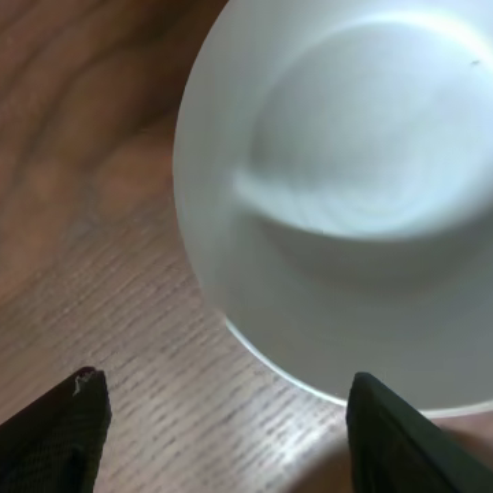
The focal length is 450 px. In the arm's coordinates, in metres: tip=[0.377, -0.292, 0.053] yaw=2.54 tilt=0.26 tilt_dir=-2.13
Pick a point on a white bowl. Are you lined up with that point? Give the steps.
White bowl: pixel (390, 193)
Going straight down, the gripper lands at: (224, 315)
Offset right in the picture ≈ 0.055 m
Offset up in the picture ≈ 0.042 m
Picture right, in the arm's axes = (cos(yaw), sin(yaw)) = (cos(2.54), sin(2.54)) = (-0.824, 0.566)
Picture up, in the arm's axes = (-sin(yaw), cos(yaw)) = (-0.566, -0.824)
Move = offset right × picture right + offset up × picture up = 0.055 × (-0.824, 0.566) + 0.042 × (-0.566, -0.824) = (-0.069, -0.003) m
Goal = tip + move = (0.377, -0.292) + (-0.069, -0.003) = (0.308, -0.295) m
Length of the move = √((-0.069)² + (-0.003)²) = 0.069 m
Lined up (within 0.02 m)? 0.069 ≥ 0.02, so no
